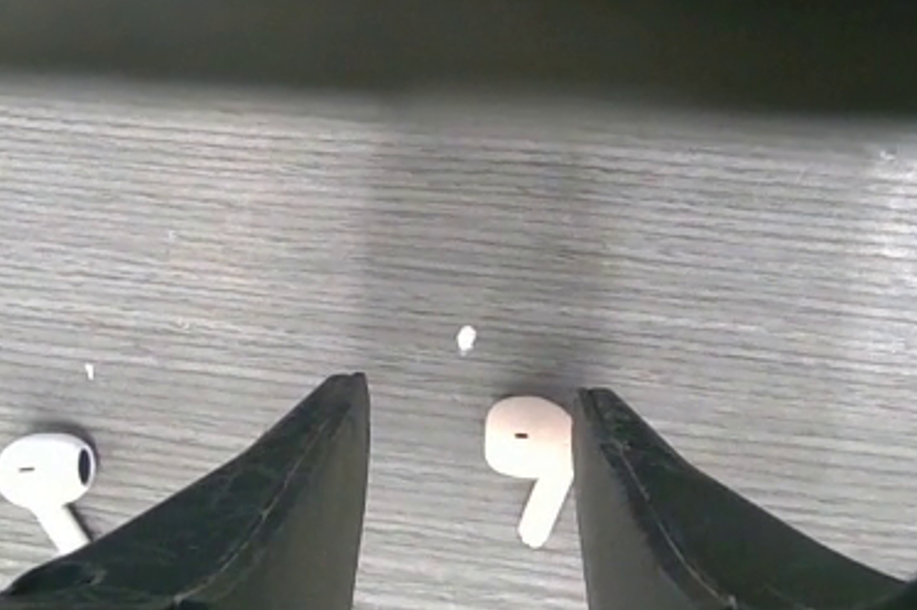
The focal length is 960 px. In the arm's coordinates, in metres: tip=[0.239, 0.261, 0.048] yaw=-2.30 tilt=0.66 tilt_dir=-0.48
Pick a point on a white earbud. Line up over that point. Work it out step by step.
White earbud: at (528, 427)
Where the gripper would land: (505, 340)
Gap right in the picture: about 0.006 m
Gap up in the picture: about -0.013 m
Picture right, in the arm's axes = (cos(yaw), sin(yaw)) = (cos(-2.30), sin(-2.30)) = (-0.666, -0.746)
Picture up, in the arm's axes = (-sin(yaw), cos(yaw)) = (0.746, -0.666)
Move = gap right * picture right + gap up * picture up = 0.006 * (-0.666, -0.746) + (-0.013) * (0.746, -0.666) = (-0.014, 0.004) m
New position = tip + move = (0.239, 0.261) + (-0.014, 0.004) = (0.225, 0.265) m
Length of the move = sqrt((-0.014)^2 + 0.004^2) = 0.015 m
Lined up before the move (within 0.02 m)? 0.015 < 0.02, so yes
